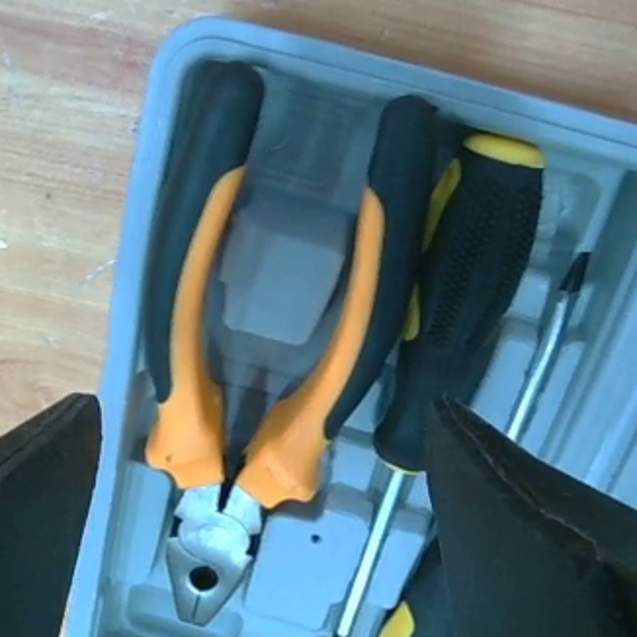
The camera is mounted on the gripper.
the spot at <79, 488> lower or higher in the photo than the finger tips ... lower
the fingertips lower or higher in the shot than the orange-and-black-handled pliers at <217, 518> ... higher
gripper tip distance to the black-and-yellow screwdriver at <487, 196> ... 6.6 centimetres
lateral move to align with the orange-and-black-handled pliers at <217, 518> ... 1.4 centimetres to the left
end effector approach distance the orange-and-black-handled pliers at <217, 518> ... 1.0 centimetres
